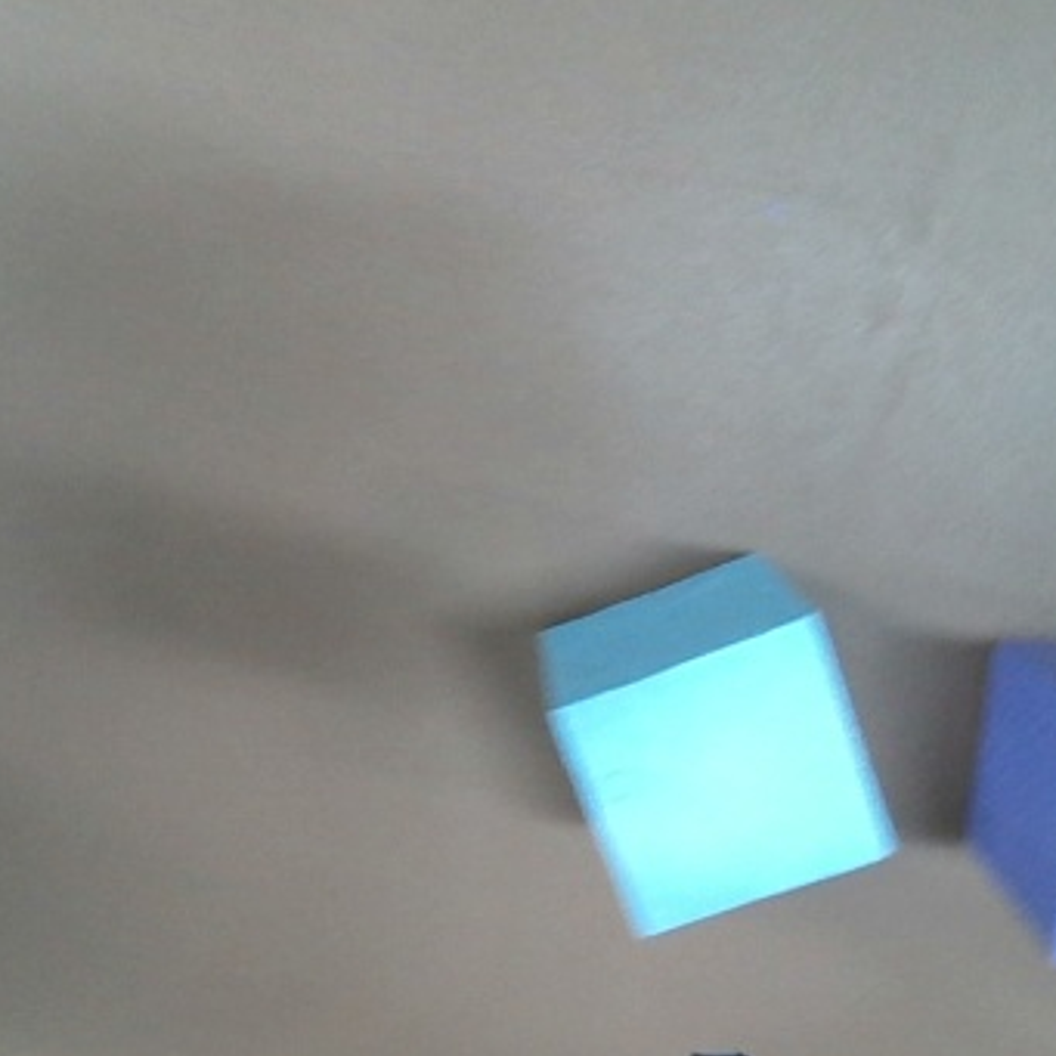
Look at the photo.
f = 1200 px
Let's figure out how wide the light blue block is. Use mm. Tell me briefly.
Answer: The light blue block measures 63mm across.
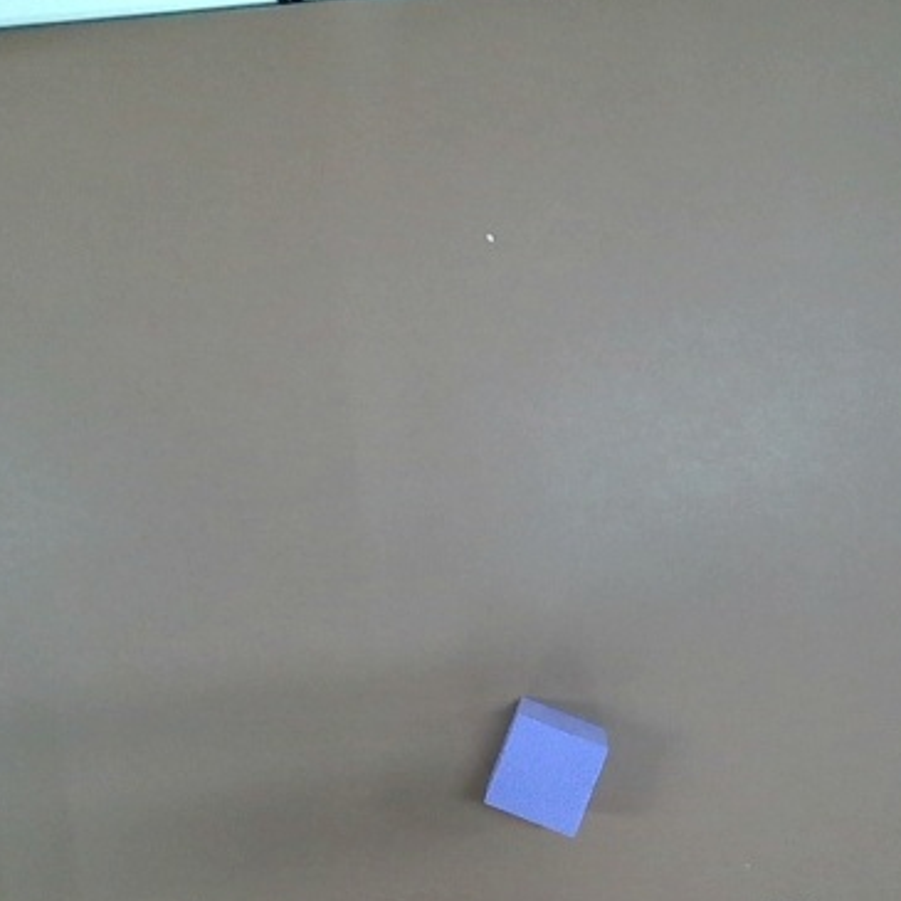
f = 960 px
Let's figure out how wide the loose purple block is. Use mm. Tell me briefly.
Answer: The loose purple block measures 63mm across.
